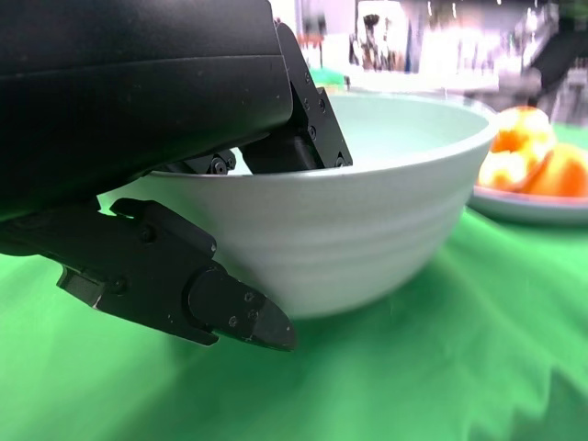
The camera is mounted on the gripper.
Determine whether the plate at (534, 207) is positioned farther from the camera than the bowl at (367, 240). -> yes
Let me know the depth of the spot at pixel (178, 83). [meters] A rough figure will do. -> 0.08 meters
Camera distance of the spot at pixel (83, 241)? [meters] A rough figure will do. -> 0.08 meters
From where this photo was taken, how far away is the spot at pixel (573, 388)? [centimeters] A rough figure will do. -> 15 centimeters
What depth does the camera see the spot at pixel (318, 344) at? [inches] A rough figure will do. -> 7 inches
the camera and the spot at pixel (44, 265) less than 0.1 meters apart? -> no
